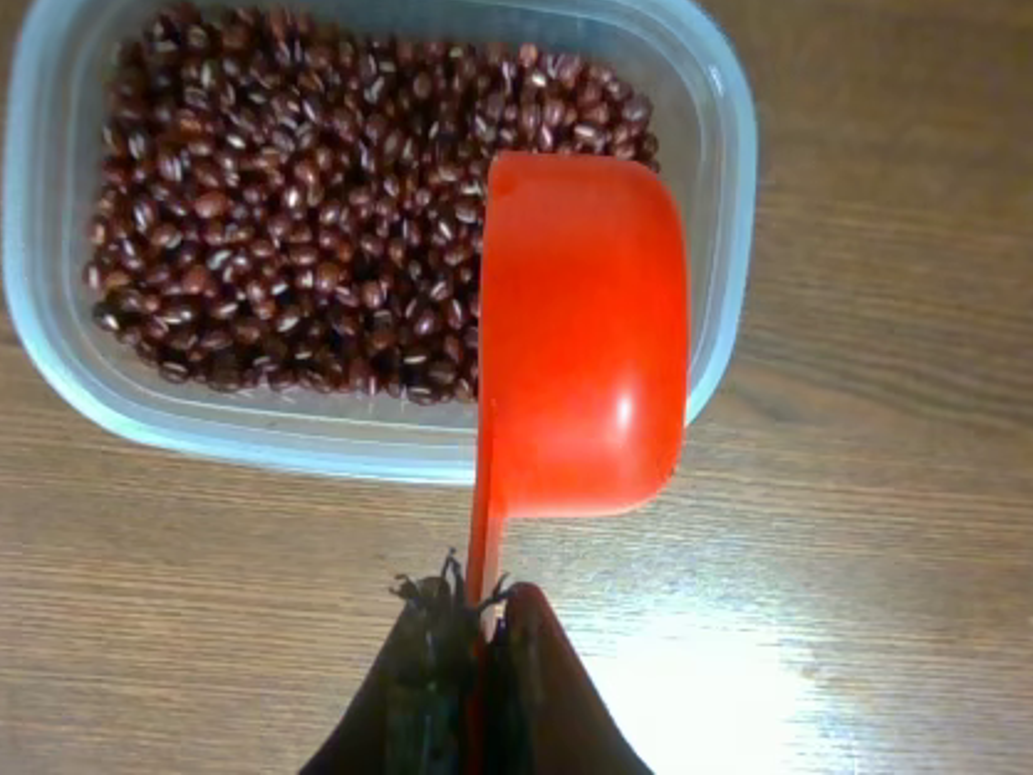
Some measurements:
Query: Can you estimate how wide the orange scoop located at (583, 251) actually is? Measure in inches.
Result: 1.0 inches
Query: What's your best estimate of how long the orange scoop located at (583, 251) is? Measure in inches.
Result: 1.9 inches
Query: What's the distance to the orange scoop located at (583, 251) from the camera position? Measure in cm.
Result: 10.0 centimetres
